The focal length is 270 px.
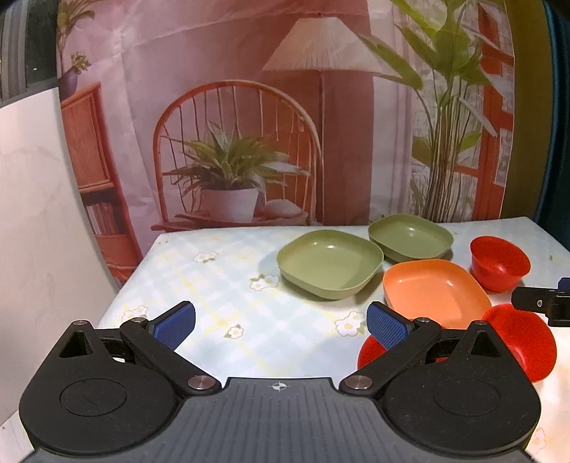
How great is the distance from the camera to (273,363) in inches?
10.80

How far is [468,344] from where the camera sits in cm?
6.7

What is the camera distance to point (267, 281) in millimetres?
403

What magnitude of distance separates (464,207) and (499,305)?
0.404 meters

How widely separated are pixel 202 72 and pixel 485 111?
2.122ft

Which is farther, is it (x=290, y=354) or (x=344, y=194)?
(x=344, y=194)

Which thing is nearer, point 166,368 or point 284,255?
point 166,368

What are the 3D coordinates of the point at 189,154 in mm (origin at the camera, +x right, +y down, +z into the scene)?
(-210, -202, 576)

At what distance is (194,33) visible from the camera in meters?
0.425

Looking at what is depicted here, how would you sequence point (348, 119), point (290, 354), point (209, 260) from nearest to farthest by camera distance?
point (290, 354)
point (209, 260)
point (348, 119)

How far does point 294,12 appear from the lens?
0.389 metres

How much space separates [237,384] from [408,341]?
0.057 m

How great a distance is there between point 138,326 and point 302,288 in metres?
0.295

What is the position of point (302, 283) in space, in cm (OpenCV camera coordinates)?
(3.0, 5.7, 35.1)

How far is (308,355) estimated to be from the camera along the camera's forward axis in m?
0.281

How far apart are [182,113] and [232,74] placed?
5.71 inches

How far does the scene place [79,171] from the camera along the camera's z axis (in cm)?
61.4

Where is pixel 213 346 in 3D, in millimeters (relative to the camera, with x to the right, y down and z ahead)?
(-80, 128, 300)

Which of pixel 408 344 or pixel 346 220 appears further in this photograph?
pixel 346 220

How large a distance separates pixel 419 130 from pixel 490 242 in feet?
0.931

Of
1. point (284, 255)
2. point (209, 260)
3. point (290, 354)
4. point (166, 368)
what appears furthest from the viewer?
point (209, 260)

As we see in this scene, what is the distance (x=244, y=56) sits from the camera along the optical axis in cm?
45.0

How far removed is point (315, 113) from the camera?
1.647 ft
